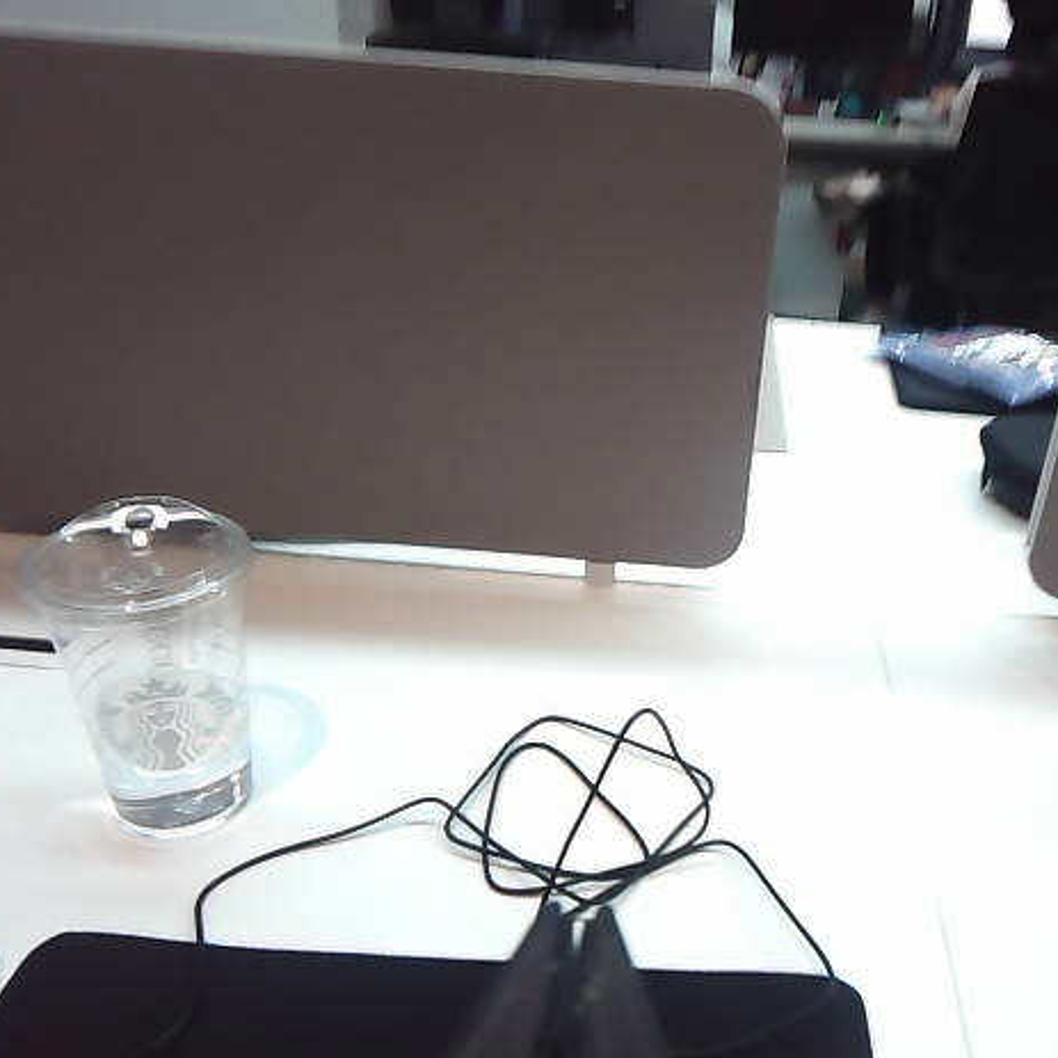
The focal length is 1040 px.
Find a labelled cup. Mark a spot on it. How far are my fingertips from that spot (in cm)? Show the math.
Where the fingertips would meet: at (583, 949), depth ≈ 9.6 cm
Labelled cup: at (135, 588), depth ≈ 45.0 cm
Ahead = object depth - fingertip depth = 45.0 - 9.6 = 35.4 cm
Right of the fingertips ≈ -22.6 cm
Down from the fingertips ≈ -1.8 cm
Straight-line distance = √(ahead² + right² + down²) = √(35.4² + (-22.6)² + (-1.8)²) = 42.0 cm
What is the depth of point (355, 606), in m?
0.708
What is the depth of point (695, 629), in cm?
71.3
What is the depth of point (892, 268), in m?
3.266
